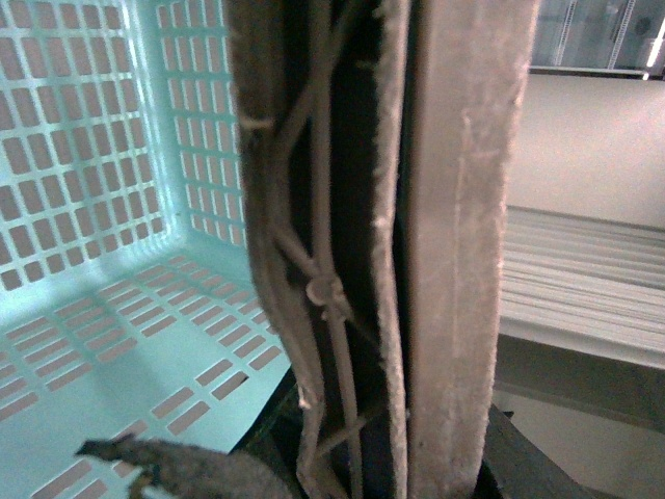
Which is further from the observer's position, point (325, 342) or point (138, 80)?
point (138, 80)

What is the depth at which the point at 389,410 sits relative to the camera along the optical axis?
7.2 centimetres

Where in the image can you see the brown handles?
(457, 251)

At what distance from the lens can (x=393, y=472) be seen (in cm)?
7.3

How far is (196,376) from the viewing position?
9.90 inches

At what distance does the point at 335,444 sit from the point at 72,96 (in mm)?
301

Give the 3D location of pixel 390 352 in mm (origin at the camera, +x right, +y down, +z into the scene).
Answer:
(10, 17, 72)

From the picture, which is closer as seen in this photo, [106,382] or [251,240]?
[251,240]

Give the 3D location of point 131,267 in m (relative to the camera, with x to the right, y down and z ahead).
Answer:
(-0.163, 0.010, 0.335)

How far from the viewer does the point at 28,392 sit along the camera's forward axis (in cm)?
23.8

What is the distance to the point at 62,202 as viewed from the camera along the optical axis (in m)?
0.290

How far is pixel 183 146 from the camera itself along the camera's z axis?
32.6 cm

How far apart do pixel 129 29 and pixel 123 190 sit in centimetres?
11.4

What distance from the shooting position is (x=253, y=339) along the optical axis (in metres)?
0.276

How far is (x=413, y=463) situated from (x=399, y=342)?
0.021 m

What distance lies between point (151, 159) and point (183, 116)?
44mm

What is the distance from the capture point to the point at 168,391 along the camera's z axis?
24.2 centimetres
